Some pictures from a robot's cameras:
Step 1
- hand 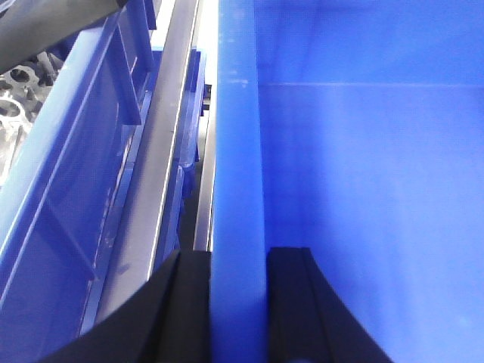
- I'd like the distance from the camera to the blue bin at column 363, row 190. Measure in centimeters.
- Depth: 28.4 cm.
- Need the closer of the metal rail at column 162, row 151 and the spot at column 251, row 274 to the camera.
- The spot at column 251, row 274 sits closer.
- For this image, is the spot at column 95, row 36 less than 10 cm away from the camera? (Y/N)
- N
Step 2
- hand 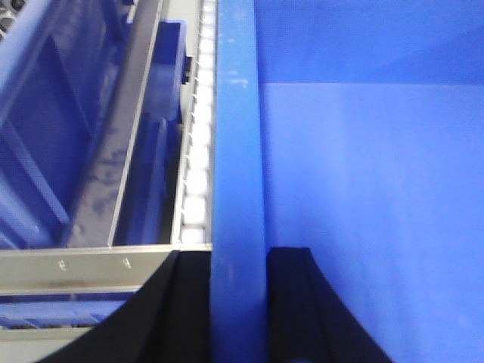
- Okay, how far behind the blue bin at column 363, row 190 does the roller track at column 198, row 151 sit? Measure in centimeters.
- by 9.6 cm
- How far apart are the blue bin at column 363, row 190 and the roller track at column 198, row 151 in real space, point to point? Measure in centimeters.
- Looks like 17.3 cm.
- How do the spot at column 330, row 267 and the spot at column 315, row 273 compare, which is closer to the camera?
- The spot at column 315, row 273 is closer to the camera.
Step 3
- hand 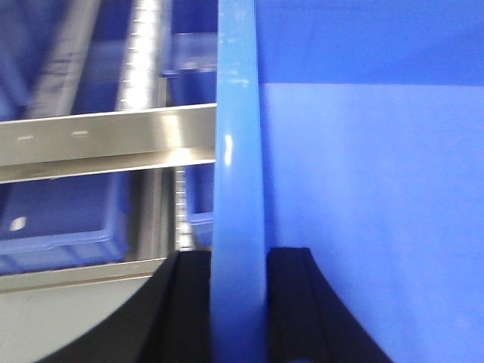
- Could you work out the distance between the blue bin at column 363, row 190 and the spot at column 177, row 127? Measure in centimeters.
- I get 21.6 cm.
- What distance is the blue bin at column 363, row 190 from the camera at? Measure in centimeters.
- Somewhere near 29.9 cm.
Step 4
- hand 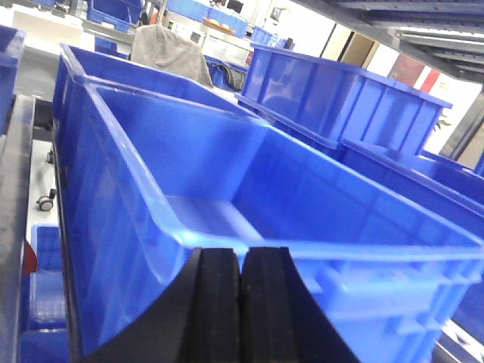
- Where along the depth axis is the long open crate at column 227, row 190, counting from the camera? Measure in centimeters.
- I'd say 70.5 cm.
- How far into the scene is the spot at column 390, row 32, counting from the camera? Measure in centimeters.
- Roughly 117.4 cm.
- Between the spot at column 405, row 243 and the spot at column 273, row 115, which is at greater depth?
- The spot at column 273, row 115, by depth.
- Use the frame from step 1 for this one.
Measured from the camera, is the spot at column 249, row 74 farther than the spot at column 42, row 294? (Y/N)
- N
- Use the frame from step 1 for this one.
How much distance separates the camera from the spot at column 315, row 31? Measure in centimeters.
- I'd say 29.7 cm.
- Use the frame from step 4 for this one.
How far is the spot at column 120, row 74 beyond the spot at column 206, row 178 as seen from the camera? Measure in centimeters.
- Something like 26.8 cm.
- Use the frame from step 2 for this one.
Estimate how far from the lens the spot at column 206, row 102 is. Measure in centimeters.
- Its depth is about 43.1 cm.
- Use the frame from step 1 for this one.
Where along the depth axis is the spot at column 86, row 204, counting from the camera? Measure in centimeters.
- About 28.4 cm from the camera.
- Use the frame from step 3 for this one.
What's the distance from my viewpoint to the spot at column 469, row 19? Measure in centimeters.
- Estimated at 30.3 cm.
